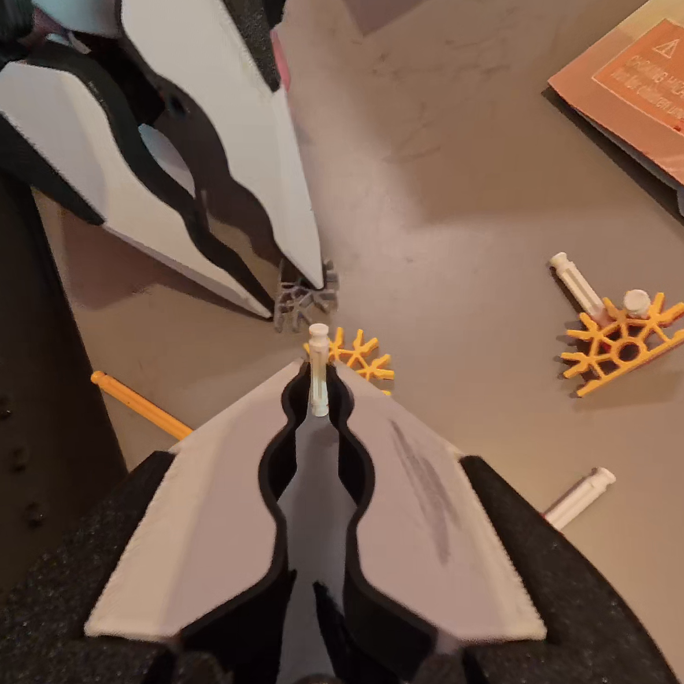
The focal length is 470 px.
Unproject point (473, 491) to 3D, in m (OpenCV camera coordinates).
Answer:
(0.024, 0.029, 0.085)

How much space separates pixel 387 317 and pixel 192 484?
11.4 cm

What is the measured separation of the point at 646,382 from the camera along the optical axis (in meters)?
0.161

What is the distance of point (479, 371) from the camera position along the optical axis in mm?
170

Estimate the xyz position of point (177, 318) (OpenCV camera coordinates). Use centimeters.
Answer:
(-7.0, -0.8, 19.6)

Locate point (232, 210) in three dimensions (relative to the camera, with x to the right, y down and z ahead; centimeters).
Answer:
(-4.8, -5.4, 21.0)

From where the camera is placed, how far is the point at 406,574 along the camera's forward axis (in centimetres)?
6.7

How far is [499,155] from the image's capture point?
20.0 centimetres

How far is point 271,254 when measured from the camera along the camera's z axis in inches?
7.84

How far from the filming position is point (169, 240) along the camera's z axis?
6.16 inches

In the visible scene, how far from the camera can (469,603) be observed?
6.3 centimetres

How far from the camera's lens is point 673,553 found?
5.52 inches

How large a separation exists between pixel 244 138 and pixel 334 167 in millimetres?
73

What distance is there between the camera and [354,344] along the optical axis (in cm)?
17.4

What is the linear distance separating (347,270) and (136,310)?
91 mm
